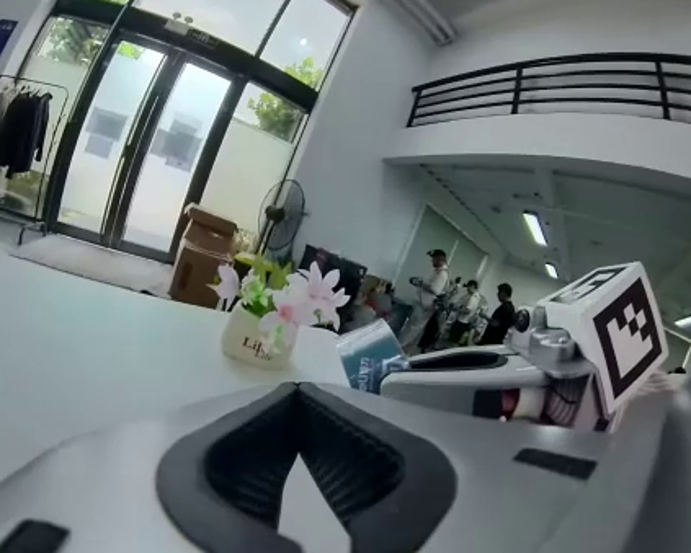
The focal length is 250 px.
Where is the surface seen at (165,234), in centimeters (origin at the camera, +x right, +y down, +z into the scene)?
(-205.7, -48.9, 235.6)

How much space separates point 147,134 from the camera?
6.187ft

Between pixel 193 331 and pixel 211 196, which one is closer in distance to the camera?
pixel 193 331

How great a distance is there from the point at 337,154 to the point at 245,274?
194.0cm

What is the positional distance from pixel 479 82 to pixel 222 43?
3197mm

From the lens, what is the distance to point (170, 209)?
7.562ft

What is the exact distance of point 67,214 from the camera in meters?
1.606

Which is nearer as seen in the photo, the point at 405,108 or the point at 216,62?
the point at 216,62

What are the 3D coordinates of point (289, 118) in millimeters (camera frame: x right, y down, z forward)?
(-641, -2027, 2749)

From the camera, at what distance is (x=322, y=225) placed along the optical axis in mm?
3160

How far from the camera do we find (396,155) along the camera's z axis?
3.222 metres

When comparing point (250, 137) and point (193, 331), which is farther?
point (250, 137)

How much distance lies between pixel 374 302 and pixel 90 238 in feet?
12.298

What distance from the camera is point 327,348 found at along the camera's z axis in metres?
0.571

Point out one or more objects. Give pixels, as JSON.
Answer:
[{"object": "tape", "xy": [371, 353]}]

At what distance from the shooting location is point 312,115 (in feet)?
9.032

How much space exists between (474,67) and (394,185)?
6.743 feet

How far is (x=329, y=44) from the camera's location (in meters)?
2.660
